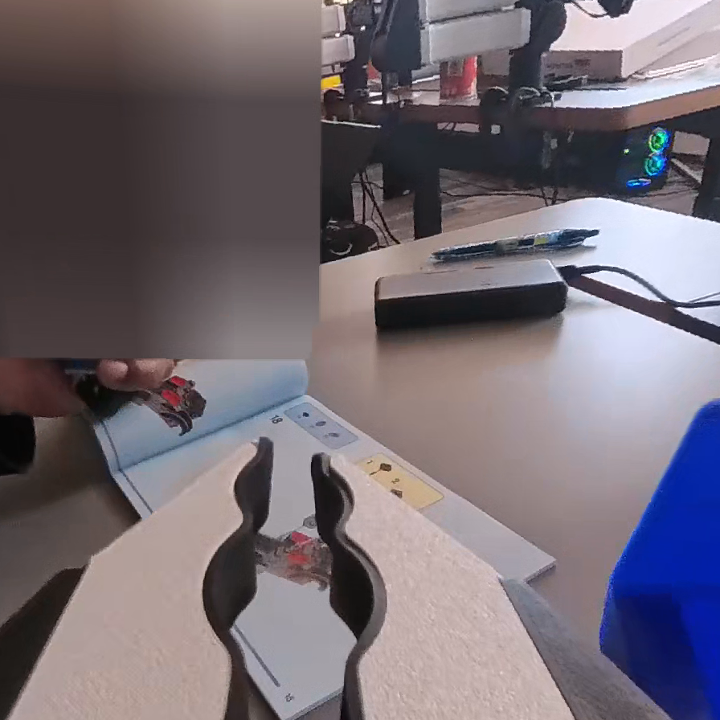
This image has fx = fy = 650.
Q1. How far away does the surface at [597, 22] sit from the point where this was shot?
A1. approx. 1628 mm

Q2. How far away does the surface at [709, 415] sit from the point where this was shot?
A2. approx. 157 mm

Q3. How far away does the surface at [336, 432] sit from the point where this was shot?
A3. approx. 356 mm

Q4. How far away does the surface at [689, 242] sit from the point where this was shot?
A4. approx. 582 mm

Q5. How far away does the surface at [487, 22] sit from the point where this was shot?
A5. approx. 1281 mm

